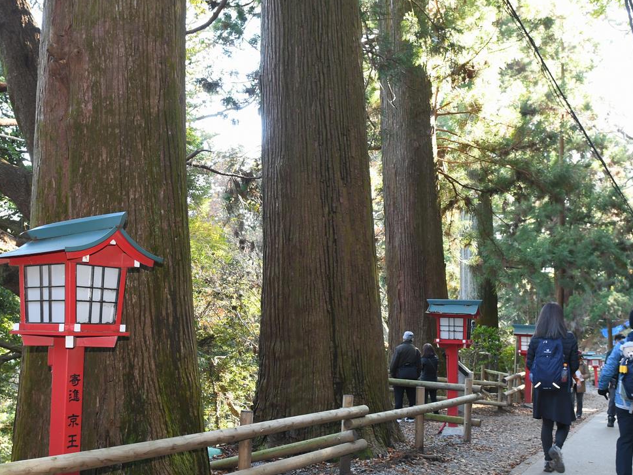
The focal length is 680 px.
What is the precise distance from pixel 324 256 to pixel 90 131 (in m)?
3.74

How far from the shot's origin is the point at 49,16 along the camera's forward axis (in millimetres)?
5169

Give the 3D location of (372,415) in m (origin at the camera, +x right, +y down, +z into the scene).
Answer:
(0.59, 1.89, 7.26)

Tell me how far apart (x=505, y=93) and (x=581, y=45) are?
31.7ft

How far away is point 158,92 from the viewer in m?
5.30

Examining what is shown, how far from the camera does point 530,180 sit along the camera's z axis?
760 inches

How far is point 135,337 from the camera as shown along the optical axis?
16.1 feet

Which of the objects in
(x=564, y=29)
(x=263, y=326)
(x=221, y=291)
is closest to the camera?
(x=263, y=326)

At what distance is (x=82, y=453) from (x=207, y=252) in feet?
46.3

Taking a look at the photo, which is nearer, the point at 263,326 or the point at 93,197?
the point at 93,197

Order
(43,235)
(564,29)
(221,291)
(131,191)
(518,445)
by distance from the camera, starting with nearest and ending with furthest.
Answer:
(43,235), (131,191), (518,445), (221,291), (564,29)

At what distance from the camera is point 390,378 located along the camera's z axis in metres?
11.6

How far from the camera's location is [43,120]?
5.07 metres

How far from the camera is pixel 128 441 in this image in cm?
474

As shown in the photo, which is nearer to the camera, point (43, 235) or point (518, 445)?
point (43, 235)

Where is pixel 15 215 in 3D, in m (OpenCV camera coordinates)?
(-6.77, -0.49, 15.14)

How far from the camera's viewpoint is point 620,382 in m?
6.97

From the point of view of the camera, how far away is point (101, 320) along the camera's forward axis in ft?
13.4

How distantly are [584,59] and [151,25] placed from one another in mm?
25747

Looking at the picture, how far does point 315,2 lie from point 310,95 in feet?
4.01

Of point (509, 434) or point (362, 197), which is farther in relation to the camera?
point (509, 434)

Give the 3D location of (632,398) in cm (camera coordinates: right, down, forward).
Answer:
(310, 158, 683)

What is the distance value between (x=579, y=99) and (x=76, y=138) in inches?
995
